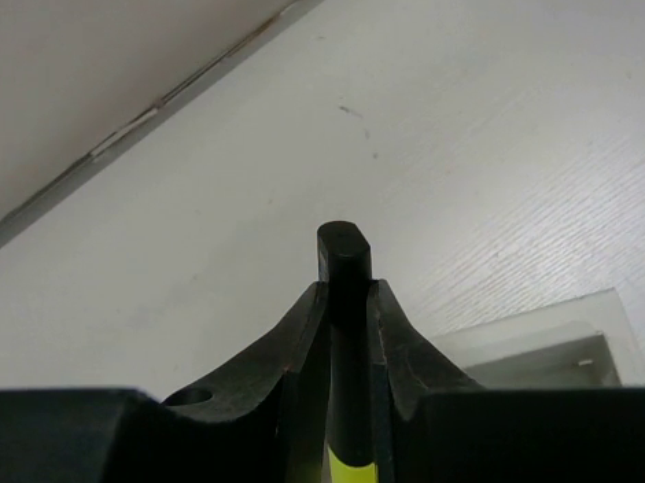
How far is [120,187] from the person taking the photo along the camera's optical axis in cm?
51.4

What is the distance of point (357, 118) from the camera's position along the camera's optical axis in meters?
0.434

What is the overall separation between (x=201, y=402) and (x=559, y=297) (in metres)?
0.305

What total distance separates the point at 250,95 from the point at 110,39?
128 millimetres

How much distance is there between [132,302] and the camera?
46.4 centimetres

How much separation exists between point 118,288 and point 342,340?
0.367m

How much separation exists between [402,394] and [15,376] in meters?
0.503

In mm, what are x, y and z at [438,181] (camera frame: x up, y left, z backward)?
(43, -84, -388)

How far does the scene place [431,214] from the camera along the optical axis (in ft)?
1.253

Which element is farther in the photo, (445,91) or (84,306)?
(84,306)

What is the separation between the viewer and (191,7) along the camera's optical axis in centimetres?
49.0

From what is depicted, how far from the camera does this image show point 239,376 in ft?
0.282

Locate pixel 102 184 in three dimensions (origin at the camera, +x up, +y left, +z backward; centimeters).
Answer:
(5.4, 20.5, -52.5)

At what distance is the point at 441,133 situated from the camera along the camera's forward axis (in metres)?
0.399

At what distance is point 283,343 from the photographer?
10.1cm

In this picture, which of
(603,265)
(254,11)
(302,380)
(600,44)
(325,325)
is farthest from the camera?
(254,11)

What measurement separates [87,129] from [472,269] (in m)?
0.398

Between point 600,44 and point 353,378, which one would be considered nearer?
point 353,378

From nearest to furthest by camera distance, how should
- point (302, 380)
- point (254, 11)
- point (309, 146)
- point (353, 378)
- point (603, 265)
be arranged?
1. point (302, 380)
2. point (353, 378)
3. point (603, 265)
4. point (309, 146)
5. point (254, 11)

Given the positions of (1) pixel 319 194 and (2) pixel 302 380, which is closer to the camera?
(2) pixel 302 380

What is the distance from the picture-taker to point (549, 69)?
1.250 feet

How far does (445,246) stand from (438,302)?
0.130 ft

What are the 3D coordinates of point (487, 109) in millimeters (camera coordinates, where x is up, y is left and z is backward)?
(98, -123, -390)
